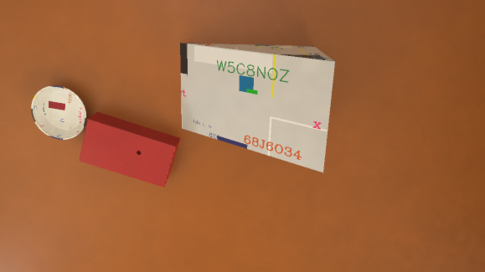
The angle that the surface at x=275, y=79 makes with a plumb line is 51°.
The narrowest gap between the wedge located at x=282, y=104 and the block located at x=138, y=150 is 1.1 cm.
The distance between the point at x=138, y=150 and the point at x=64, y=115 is 9.1 cm.
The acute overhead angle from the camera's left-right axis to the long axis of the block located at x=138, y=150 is 18°.
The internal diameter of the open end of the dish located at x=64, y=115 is 5.4 cm.
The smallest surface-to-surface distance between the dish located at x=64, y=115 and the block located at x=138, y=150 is 0.5 cm.
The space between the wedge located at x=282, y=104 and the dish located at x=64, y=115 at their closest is 9.6 cm.
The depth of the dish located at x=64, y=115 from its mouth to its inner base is 1.1 cm.
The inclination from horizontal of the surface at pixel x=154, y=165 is 0°.
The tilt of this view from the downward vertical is 18°.
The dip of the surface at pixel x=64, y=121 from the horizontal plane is 0°.
